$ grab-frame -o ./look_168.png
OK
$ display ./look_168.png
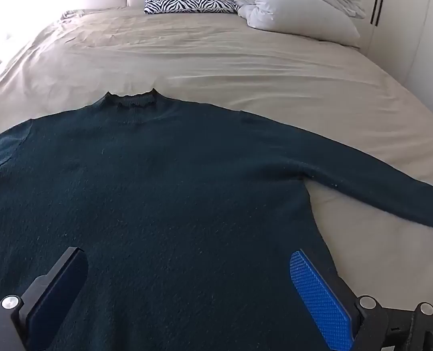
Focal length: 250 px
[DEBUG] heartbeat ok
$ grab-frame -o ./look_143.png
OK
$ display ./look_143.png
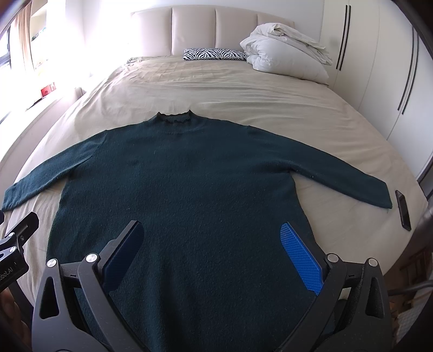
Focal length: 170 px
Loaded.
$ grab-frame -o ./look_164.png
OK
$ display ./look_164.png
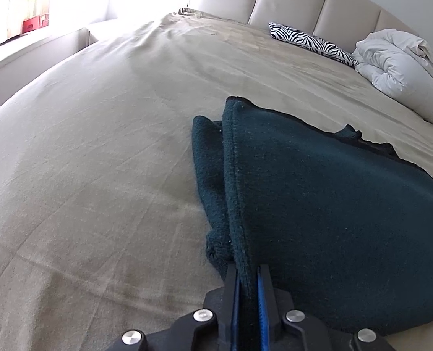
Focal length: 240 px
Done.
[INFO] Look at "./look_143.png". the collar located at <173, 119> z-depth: 46 centimeters
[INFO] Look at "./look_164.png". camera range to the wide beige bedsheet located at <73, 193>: 17 centimeters
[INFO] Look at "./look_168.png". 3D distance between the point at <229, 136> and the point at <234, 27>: 92 centimeters
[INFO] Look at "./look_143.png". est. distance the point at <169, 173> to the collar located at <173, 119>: 21 centimeters
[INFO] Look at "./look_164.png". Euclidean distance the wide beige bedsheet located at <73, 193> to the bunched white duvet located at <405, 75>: 133 centimeters
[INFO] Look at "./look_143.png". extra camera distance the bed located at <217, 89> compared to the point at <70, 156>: 35 centimeters
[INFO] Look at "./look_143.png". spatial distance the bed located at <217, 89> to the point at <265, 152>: 46 centimeters
